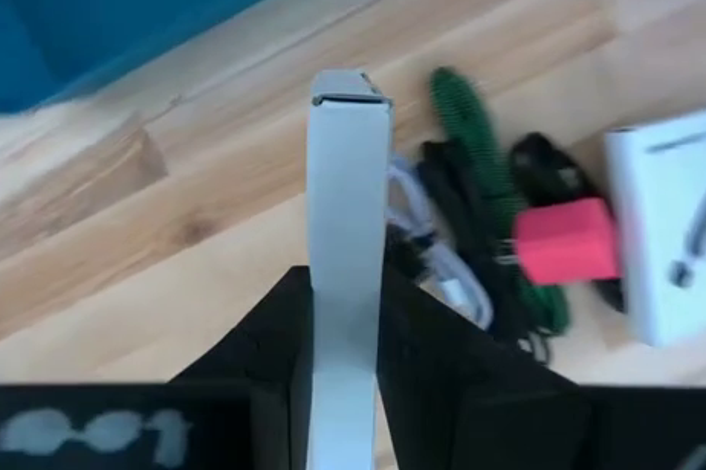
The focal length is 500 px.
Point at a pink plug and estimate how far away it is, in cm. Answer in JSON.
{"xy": [564, 232], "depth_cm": 24.2}
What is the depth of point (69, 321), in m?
0.309
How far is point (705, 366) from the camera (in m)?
0.309
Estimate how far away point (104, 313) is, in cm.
30.8
